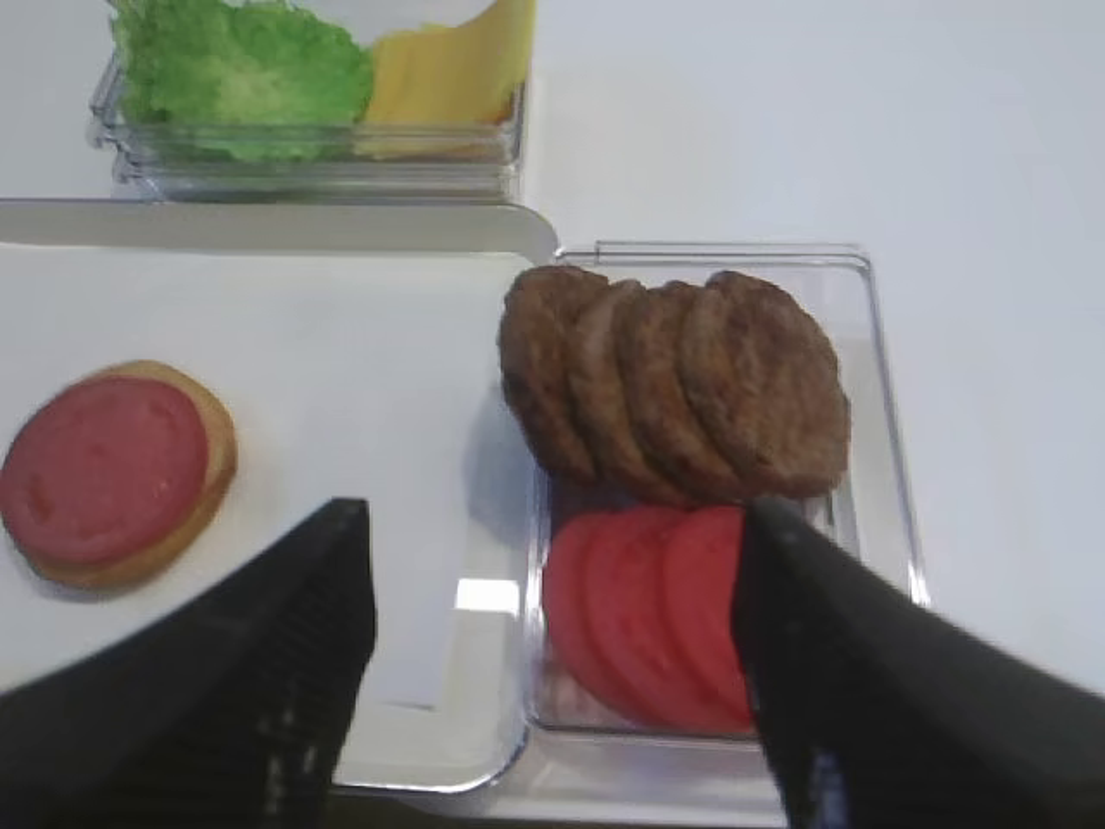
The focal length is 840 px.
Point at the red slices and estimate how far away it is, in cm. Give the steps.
Position in the image: (646, 607)
Edges: (640, 506), (650, 725)
Apparent span = sqrt((650 - 640)**2 + (725 - 506)**2) = 219 px
True span ~ 7.7 cm
Distance from the camera = focal length * true span / apparent span = 840 * 7.7 / 219 = 29.5 cm
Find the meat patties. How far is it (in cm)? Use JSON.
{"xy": [689, 384], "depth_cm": 31.2}
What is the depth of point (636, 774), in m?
0.30
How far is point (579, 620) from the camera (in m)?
0.28
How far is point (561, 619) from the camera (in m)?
0.28
